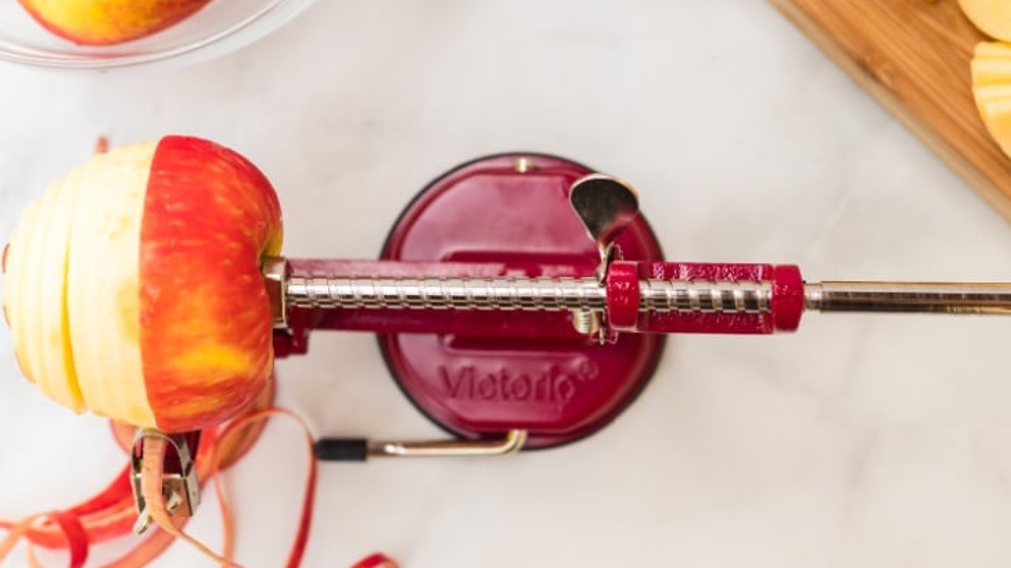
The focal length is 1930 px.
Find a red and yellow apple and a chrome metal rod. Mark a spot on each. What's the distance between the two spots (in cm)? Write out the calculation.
Red and yellow apple: pixel (147, 286), depth ~ 49.5 cm
Chrome metal rod: pixel (650, 295), depth ~ 50.5 cm
Difference across the image ~ 12.9 cm
Depth difference = 50.5 - 49.5 = 1.0 cm
Straight-line distance = sqrt(difference across the image**2 + depth difference**2) = sqrt(12.9**2 + 1.0**2) = 12.9 cm
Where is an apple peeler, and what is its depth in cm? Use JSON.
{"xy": [598, 320], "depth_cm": 52.0}
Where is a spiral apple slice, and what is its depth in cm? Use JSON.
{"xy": [42, 291], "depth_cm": 49.9}
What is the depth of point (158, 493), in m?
0.52
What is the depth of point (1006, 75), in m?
0.59
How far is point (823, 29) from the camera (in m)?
0.62
